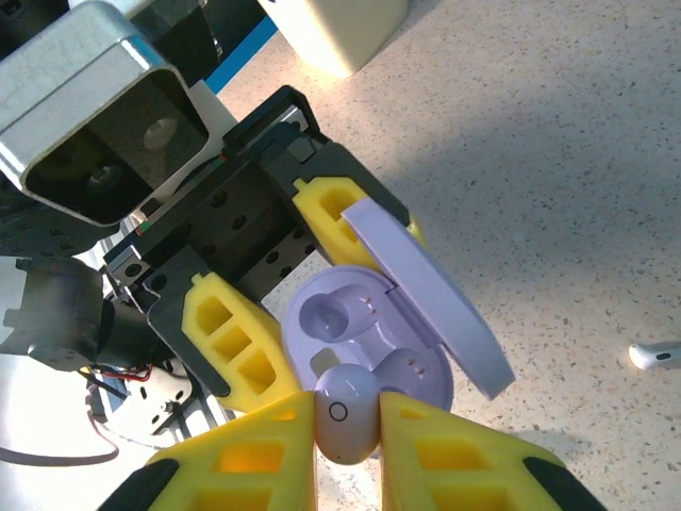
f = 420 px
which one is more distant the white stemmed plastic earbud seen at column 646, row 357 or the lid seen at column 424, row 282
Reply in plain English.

Of the white stemmed plastic earbud seen at column 646, row 357 and the lid seen at column 424, row 282, the camera is farther from the white stemmed plastic earbud.

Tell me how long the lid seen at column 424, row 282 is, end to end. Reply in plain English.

The span of the lid seen at column 424, row 282 along its longest direction is 2.2 inches.

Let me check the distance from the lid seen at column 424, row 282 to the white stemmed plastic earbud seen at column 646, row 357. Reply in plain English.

The lid seen at column 424, row 282 and the white stemmed plastic earbud seen at column 646, row 357 are 9.4 inches apart.

